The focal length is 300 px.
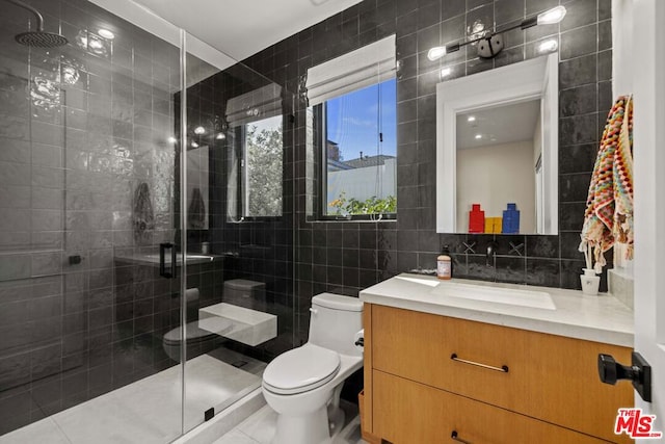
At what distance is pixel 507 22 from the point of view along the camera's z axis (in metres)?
1.52

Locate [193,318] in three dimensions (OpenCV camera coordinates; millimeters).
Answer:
(-911, 634, 1948)

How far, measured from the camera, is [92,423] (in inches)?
65.6

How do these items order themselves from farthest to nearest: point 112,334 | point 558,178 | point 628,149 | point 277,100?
point 277,100, point 112,334, point 558,178, point 628,149

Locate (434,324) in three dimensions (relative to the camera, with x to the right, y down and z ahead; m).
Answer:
(0.40, 0.40, 1.16)

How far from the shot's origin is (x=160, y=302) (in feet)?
6.66

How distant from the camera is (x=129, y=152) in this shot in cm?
197

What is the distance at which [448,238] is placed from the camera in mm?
1678

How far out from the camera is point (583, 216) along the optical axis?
1.34 m

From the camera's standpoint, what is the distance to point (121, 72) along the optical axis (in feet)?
6.34

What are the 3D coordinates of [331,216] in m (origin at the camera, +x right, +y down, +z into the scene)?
(0.00, -0.04, 2.18)

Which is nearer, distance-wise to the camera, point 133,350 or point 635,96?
point 635,96

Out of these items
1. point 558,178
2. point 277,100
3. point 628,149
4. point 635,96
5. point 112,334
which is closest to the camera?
point 635,96

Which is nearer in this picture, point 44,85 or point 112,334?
point 44,85

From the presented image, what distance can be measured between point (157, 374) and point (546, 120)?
2777 mm

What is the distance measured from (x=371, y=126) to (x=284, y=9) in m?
1.03

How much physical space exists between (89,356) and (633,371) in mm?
2483

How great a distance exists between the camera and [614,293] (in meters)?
1.21

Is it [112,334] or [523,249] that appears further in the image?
[112,334]

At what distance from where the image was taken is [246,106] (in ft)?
7.06

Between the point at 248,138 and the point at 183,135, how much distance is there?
43 cm

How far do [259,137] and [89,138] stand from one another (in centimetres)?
102

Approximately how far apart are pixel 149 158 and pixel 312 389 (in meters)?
1.80
